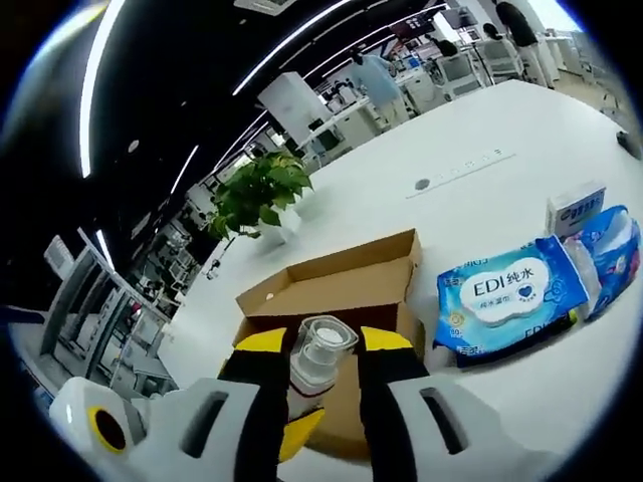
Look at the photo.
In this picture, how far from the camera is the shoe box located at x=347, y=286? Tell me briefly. The range from the camera to the shoe box located at x=347, y=286 is 30.1 cm.
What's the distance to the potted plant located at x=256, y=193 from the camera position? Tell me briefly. The estimated depth of the potted plant located at x=256, y=193 from the camera is 58.6 cm.
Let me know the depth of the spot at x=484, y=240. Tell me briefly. Seen from the camera, the spot at x=484, y=240 lies at a depth of 24.5 cm.
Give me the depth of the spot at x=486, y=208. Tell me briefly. The depth of the spot at x=486, y=208 is 27.4 cm.
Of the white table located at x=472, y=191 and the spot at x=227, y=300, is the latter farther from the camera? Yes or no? yes
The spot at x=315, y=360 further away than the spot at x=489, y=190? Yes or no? no
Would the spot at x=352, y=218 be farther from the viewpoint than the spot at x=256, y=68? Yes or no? no
